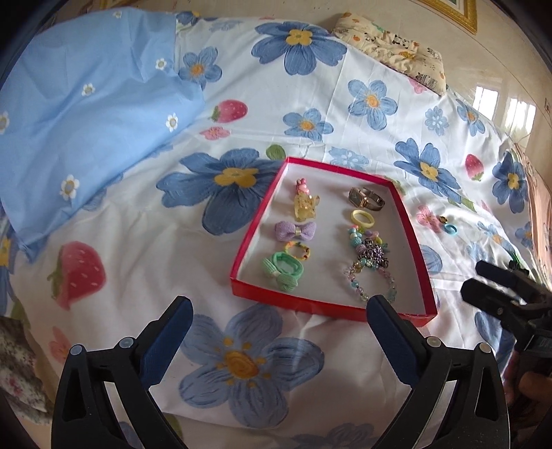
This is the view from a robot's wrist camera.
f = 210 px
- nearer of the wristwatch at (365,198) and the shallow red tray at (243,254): The shallow red tray
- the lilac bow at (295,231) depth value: 25 cm
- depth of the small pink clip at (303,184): 34 cm
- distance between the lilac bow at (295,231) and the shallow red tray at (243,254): 7 cm
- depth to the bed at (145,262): 22 cm
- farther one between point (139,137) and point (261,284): Point (139,137)
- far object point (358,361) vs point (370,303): Point (358,361)
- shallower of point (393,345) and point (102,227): Point (393,345)
